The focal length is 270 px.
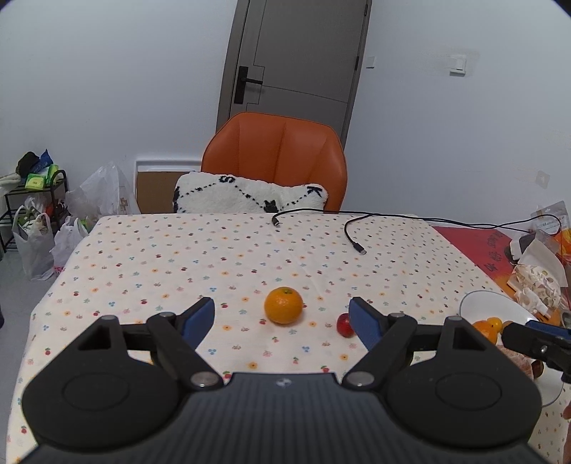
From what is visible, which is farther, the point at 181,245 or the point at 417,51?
the point at 417,51

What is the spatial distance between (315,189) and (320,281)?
1.715 ft

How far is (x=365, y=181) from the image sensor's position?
1.58 meters

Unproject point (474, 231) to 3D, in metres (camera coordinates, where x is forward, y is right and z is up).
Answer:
(0.656, 0.576, 0.022)

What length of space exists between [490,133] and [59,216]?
2.23 metres

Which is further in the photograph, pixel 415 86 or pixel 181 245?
pixel 415 86

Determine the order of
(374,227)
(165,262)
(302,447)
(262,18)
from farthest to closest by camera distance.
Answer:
(262,18), (374,227), (165,262), (302,447)

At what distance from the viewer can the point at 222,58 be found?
4.149ft

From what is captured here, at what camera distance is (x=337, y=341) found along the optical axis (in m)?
0.26

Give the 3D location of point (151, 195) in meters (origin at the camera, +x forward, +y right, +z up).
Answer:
(1.439, -0.797, 0.261)

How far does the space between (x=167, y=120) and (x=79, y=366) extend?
162.5cm

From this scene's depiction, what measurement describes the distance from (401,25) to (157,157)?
1.70 meters

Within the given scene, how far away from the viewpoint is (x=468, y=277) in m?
0.41

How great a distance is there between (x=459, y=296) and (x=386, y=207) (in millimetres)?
1130

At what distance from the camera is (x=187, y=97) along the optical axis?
1329 millimetres

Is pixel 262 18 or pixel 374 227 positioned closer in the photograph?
pixel 374 227

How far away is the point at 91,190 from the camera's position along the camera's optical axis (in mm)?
1146

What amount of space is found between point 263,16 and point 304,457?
70.11 inches

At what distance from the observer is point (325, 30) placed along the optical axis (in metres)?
1.31

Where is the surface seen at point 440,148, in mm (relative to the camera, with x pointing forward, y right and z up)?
(1021, 719, 416)

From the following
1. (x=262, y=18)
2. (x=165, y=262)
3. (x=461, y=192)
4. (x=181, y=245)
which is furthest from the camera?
(x=262, y=18)

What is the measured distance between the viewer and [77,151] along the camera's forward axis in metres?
1.21

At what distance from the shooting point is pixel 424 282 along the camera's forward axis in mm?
373
